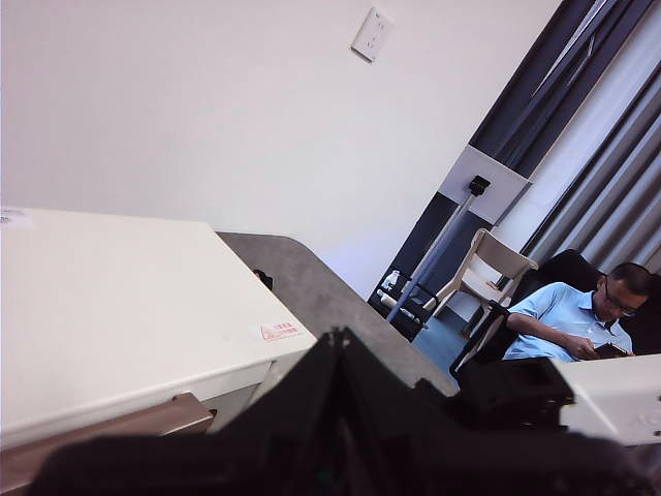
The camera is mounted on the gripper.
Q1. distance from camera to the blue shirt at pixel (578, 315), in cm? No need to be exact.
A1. 205 centimetres

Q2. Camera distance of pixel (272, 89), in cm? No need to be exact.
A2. 86 centimetres

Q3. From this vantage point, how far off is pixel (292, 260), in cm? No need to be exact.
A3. 106 centimetres

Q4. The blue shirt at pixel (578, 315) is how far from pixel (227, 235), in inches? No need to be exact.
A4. 66 inches

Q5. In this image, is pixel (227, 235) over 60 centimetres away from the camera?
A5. Yes

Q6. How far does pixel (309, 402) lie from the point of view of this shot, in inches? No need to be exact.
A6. 3 inches

